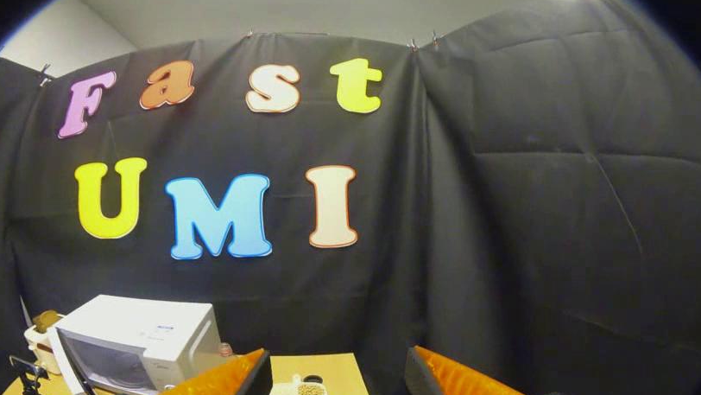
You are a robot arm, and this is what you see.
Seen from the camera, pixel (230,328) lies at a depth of 0.784 m.
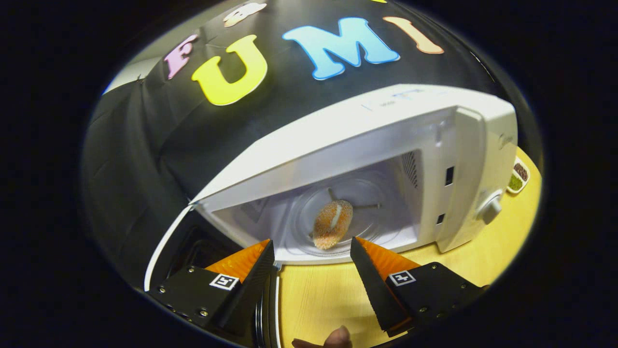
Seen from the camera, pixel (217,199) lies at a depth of 0.165 m.
